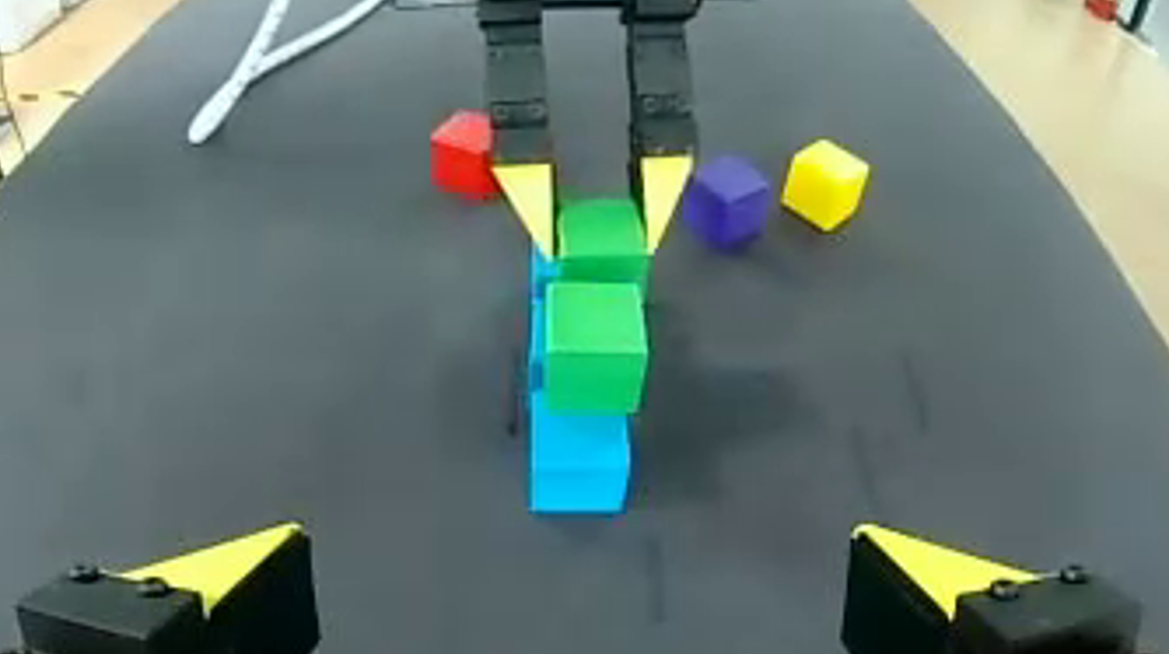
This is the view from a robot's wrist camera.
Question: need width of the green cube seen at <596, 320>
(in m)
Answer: approx. 0.028 metres

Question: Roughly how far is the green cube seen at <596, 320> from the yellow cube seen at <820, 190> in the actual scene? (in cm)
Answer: approx. 18.5 centimetres

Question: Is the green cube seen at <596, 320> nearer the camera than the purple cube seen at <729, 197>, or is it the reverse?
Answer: the green cube

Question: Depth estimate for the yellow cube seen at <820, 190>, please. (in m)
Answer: approx. 0.359 metres

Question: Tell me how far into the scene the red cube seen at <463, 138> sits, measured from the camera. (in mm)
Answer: approx. 346 millimetres

